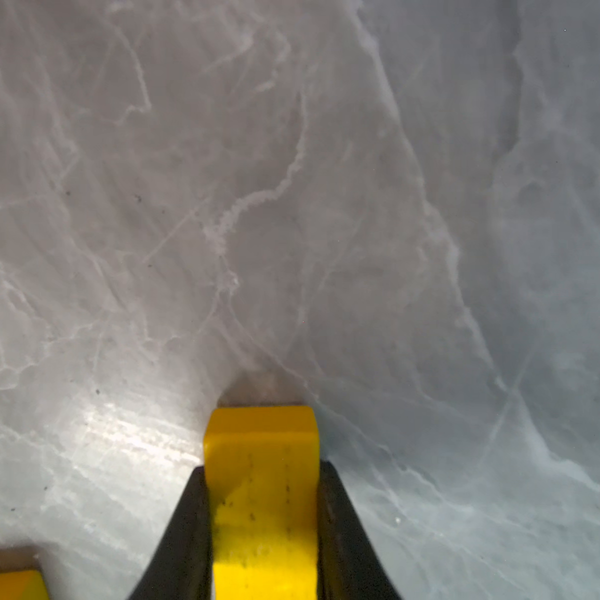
### teleop check: sideways distance from claw to the yellow block at x=260, y=442?
left by 0.3 cm

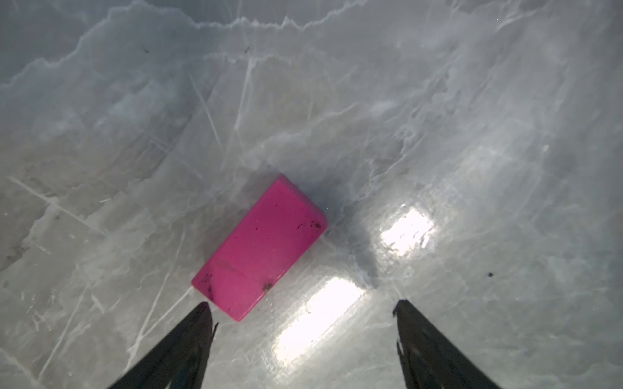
### teleop check: sideways distance from claw to the pink block at x=284, y=223?
left by 0.9 cm

